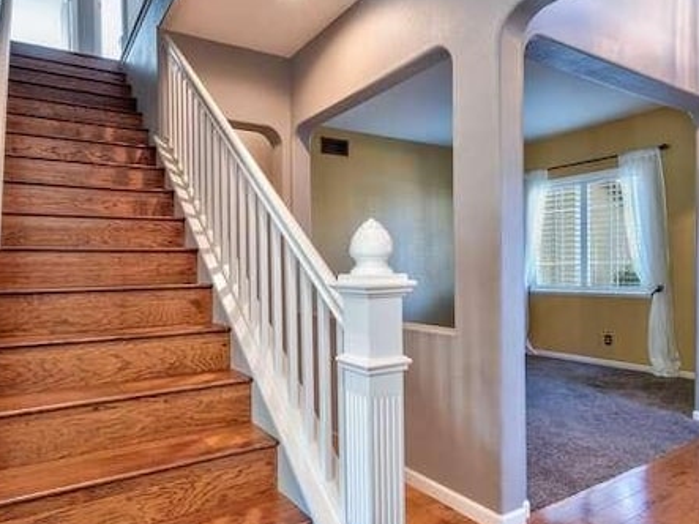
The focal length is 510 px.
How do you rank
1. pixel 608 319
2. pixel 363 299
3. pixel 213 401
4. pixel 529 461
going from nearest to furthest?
pixel 363 299, pixel 213 401, pixel 529 461, pixel 608 319

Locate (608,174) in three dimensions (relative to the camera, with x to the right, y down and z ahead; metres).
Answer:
(2.77, -0.93, 5.80)

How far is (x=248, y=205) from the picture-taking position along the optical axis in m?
2.17

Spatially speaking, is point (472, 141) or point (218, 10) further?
point (218, 10)

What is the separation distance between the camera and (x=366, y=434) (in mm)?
1439

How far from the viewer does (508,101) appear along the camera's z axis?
226cm

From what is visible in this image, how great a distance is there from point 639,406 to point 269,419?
3.44 meters

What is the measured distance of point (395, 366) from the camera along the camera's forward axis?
1.47 meters

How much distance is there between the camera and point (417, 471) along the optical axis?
8.77 ft

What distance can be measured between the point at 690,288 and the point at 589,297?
3.32 ft

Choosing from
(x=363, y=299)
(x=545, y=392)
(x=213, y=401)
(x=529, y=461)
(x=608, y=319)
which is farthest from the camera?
(x=608, y=319)

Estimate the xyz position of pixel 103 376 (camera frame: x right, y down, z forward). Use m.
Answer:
(-0.97, 0.45, 1.94)

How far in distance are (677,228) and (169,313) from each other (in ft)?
16.5

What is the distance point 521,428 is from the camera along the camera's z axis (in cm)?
229

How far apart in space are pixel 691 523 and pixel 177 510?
2183 mm

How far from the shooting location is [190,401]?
1.91m

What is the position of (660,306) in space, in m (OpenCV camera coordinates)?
(3.00, 0.44, 5.21)

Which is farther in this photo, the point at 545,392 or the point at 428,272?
the point at 428,272

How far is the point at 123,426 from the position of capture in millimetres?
1761

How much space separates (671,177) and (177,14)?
15.7ft

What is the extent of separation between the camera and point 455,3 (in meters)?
2.43

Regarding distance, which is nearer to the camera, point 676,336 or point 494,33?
point 494,33

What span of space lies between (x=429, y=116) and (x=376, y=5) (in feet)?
7.92
